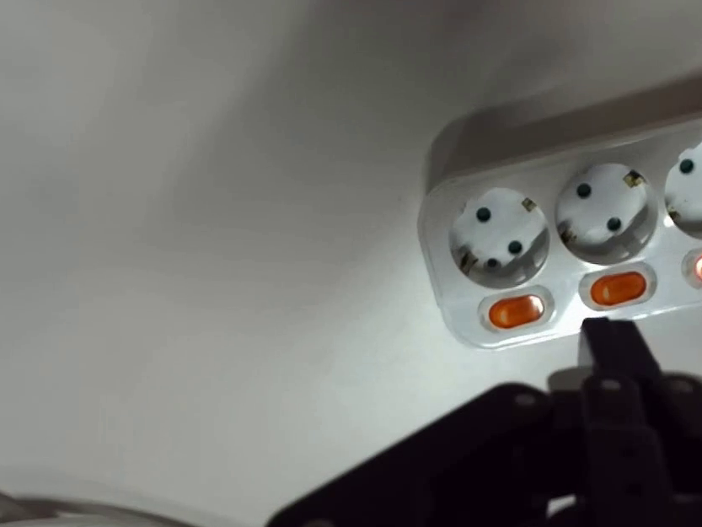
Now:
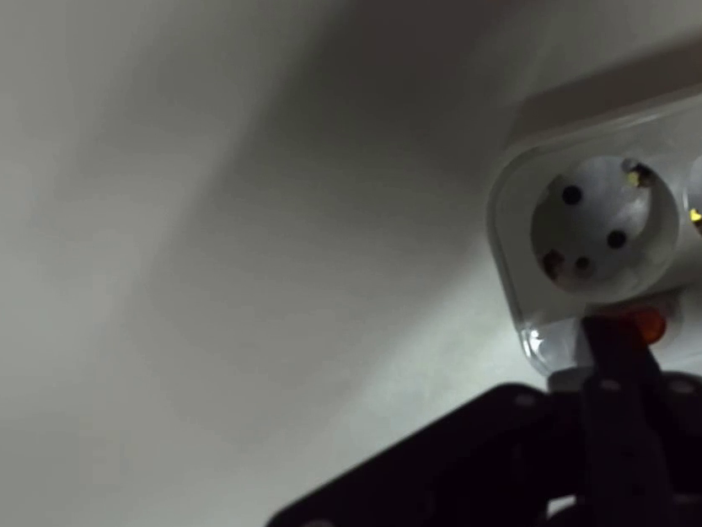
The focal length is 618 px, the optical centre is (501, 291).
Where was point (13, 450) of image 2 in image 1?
[69, 385]
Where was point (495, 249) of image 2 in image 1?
[425, 252]
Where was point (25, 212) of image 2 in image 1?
[92, 209]
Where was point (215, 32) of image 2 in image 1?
[236, 88]
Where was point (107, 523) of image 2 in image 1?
[135, 444]
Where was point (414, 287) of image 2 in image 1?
[373, 276]
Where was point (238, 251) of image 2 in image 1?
[245, 244]
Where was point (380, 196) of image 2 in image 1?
[350, 209]
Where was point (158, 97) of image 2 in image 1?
[193, 132]
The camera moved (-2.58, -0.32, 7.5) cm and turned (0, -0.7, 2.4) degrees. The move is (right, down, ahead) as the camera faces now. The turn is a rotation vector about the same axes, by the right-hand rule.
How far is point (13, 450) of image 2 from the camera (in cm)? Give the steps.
In image 1: (69, 385)
Lens distortion: small
Without the rotation = (69, 385) rotated by (0, 0.7, -2.4) degrees = (84, 402)
Disparity in x = 84 - 13 = 71 px
Pixels from centre = 84 - 501 = -417 px
Depth = (focal length * move right - pixels from centre * move ahead) / disparity = (618 * (-2.58) - (-417) * 7.5) / 71 = (-1594.44 - (-3127.5)) / 71 = 1533.06 / 71 = 21.6 cm
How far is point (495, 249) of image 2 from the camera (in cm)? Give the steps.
In image 1: (425, 252)
Lens distortion: small
Without the rotation = (425, 252) rotated by (0, 0.7, -2.4) degrees = (431, 255)
Disparity in x = 431 - 495 = -64 px
Pixels from centre = 431 - 501 = -70 px
Depth = (focal length * move right - pixels from centre * move ahead) / disparity = (618 * (-2.58) - (-70) * 7.5) / (-64) = (-1594.44 - (-525)) / (-64) = -1069.44 / (-64) = 16.7 cm
